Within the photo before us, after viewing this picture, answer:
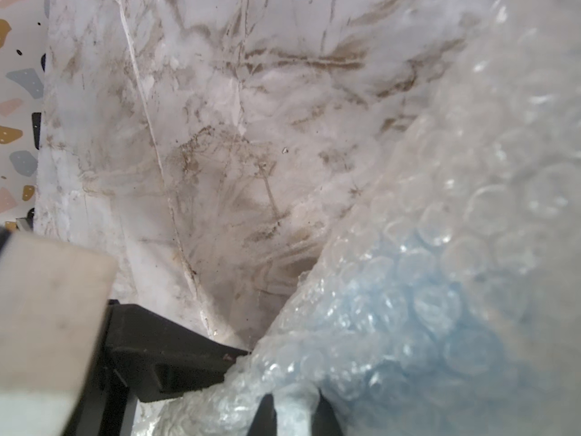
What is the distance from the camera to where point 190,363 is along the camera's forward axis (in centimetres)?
12.6

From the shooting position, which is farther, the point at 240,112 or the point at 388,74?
the point at 240,112

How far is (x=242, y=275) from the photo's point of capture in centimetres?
19.1

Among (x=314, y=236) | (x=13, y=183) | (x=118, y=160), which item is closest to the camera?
(x=314, y=236)

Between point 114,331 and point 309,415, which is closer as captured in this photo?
point 309,415

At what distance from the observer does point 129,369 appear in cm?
12.4

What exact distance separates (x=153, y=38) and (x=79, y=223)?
21.9 cm

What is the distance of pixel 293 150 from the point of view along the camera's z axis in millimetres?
165

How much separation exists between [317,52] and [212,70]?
0.081 m

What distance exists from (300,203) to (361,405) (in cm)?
9.8

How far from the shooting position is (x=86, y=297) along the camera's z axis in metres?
0.062

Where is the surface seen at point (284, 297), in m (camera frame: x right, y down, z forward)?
(-0.003, 0.042, 0.170)

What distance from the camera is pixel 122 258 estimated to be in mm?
289

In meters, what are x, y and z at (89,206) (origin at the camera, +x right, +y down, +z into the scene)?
(-0.218, -0.011, 0.332)

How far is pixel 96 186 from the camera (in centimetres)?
31.8

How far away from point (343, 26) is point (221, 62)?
87 mm

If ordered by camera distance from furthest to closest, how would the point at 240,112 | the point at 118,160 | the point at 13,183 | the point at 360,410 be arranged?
the point at 13,183
the point at 118,160
the point at 240,112
the point at 360,410

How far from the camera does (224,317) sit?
0.661 feet

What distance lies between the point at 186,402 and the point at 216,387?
0.067 ft

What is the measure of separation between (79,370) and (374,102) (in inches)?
5.30

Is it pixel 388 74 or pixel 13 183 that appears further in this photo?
pixel 13 183

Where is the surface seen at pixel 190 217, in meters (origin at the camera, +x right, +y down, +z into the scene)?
(-0.072, 0.000, 0.222)

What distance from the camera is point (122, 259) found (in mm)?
289
